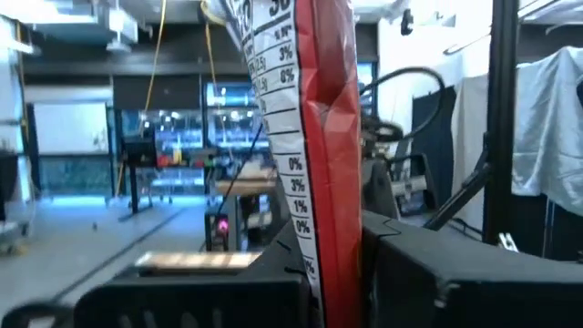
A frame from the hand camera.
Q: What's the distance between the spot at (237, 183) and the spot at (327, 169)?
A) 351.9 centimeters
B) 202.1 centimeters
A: B
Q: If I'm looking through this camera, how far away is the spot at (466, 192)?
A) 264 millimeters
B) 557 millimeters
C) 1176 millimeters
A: B
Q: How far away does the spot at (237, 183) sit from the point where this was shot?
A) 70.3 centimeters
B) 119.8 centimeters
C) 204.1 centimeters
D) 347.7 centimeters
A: C
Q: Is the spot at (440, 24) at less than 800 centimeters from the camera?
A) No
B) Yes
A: B
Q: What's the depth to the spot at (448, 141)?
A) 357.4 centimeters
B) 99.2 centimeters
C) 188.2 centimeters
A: A
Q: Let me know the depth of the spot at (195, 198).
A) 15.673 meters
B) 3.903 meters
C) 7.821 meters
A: B
